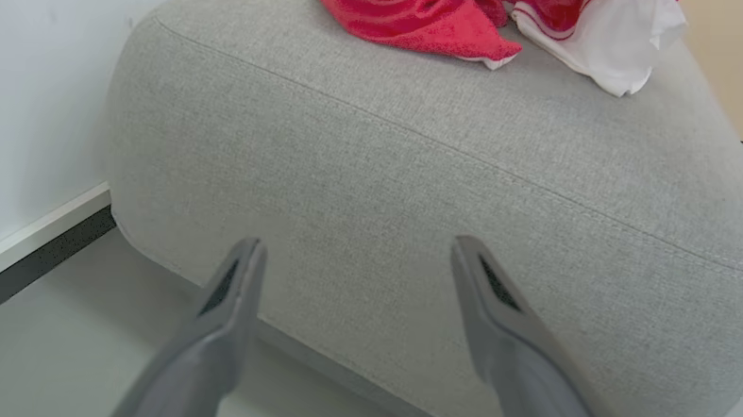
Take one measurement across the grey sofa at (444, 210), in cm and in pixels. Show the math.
Physical size ≈ 31.3 cm
Edges: (395, 410), (480, 65)
Size in pixels = sqrt((480 - 395)^2 + (410 - 65)^2) = 355 px
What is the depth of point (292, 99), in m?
0.33
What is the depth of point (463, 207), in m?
0.30
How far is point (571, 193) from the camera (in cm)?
29.5
